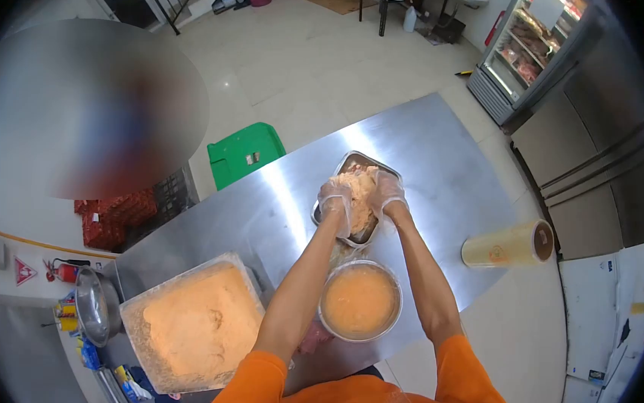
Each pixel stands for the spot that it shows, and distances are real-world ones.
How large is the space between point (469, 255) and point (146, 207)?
2032mm

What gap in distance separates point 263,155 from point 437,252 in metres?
0.869

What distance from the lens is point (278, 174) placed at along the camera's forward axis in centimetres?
74.0

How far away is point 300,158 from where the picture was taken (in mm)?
751

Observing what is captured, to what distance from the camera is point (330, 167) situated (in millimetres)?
739

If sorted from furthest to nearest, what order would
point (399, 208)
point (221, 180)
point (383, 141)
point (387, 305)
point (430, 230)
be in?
point (221, 180)
point (383, 141)
point (430, 230)
point (387, 305)
point (399, 208)

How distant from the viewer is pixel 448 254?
24.77 inches

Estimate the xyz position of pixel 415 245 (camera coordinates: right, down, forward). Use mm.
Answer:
(184, 84, 427)

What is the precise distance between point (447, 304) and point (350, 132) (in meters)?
0.613

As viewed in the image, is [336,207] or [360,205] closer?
[336,207]

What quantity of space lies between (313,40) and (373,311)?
2521mm

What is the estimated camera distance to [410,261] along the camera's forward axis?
1.395 feet

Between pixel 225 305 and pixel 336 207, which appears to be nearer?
pixel 336 207

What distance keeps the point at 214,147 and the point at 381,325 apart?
1124mm

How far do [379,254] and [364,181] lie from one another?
0.204 metres

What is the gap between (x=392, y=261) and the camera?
0.561 meters

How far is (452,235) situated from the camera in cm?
63.0

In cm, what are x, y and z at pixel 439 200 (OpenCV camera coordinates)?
(36.5, -0.6, 65.8)

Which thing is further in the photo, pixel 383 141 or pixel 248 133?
pixel 248 133

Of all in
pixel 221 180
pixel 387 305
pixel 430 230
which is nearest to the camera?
pixel 387 305

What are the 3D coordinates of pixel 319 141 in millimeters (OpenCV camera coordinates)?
(-9, -202, 770)

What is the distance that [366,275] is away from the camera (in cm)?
57.0

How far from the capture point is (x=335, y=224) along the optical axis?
1.561 feet
